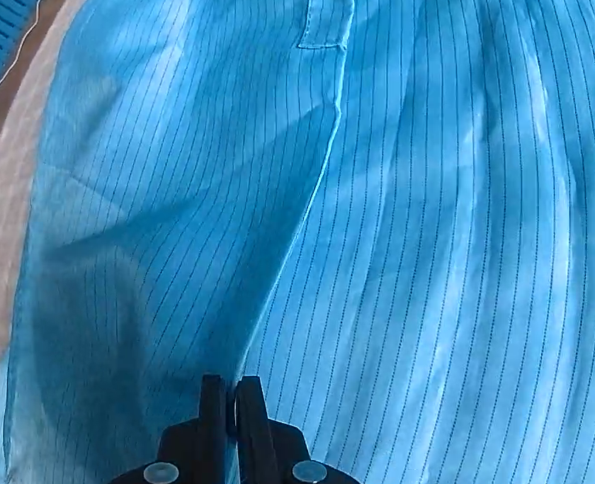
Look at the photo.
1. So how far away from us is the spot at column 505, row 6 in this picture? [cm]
13.9 centimetres.
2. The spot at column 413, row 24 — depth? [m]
0.161 metres.
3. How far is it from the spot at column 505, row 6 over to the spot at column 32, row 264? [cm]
28.4 centimetres.
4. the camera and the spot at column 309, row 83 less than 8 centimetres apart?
No.
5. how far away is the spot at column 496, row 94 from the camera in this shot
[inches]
5.3 inches.
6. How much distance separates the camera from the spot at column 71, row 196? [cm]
22.5 centimetres.
